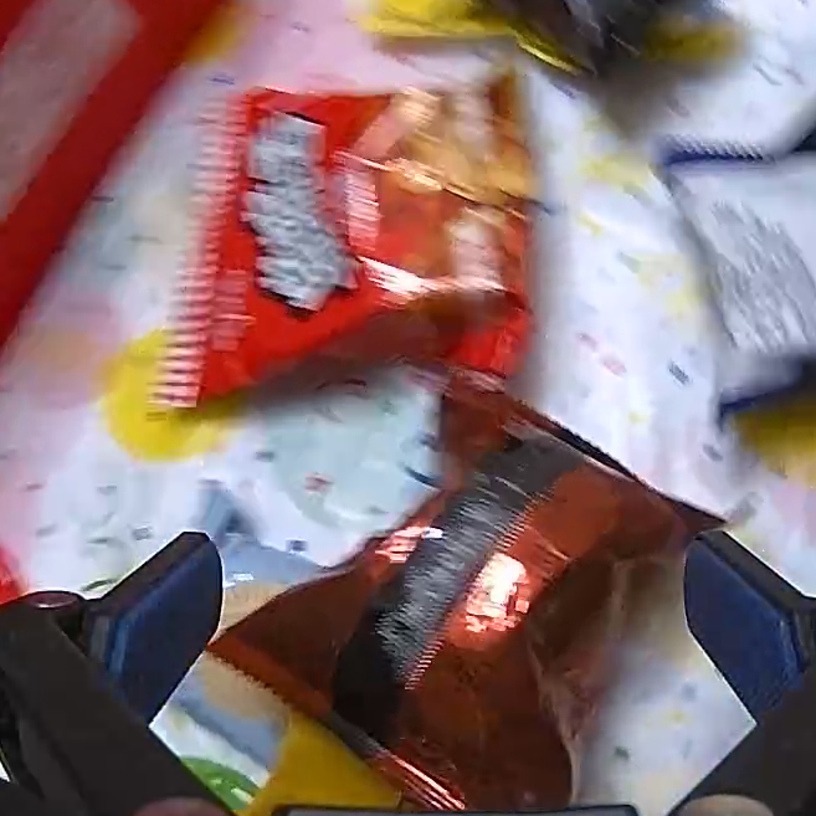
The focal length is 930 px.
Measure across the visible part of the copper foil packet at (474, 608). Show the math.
True size ≈ 7.8 cm
Endpoints: (365, 758), (590, 451)
Size in the image = √((590 - 365)² + (758 - 451)²) = 381 px
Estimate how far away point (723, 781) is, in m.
0.07
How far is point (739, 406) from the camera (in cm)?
21.0
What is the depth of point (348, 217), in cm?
24.2
